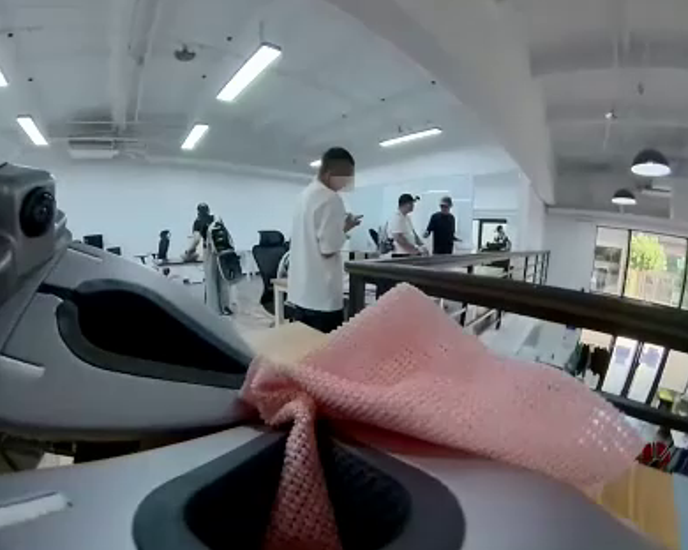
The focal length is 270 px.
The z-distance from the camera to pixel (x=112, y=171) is 12.9 feet.
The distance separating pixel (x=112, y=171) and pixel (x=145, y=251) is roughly 5.9 feet.
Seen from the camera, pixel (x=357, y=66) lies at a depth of 11.7 feet.
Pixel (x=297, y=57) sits 10.5 feet from the camera.
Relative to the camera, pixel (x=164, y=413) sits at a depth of 0.2 feet.
